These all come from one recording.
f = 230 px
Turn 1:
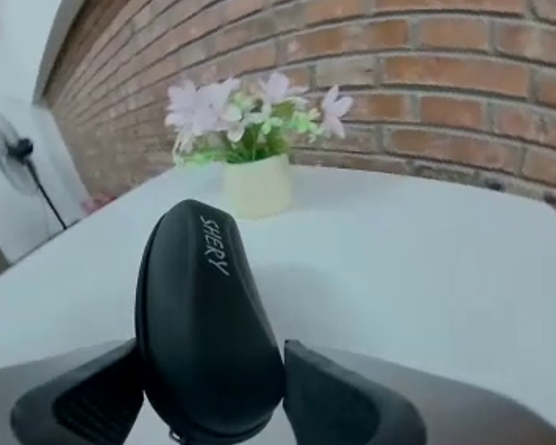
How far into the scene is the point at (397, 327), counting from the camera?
18.0cm
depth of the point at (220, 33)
44.7cm
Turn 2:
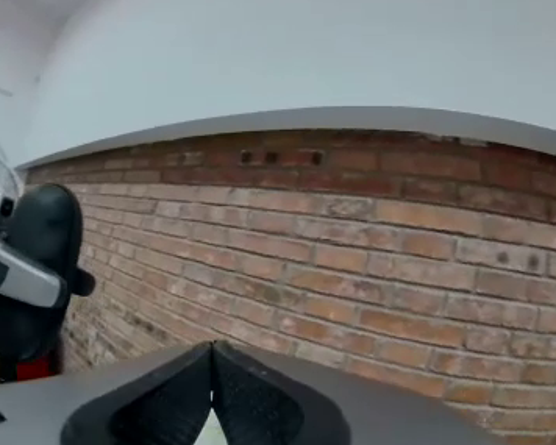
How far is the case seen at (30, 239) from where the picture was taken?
12.3cm
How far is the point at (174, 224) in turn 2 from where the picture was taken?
70.6cm
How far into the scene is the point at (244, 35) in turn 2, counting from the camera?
54.2cm
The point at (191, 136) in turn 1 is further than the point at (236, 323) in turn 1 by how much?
16.9cm
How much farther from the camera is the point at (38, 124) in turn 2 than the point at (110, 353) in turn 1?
99.4cm
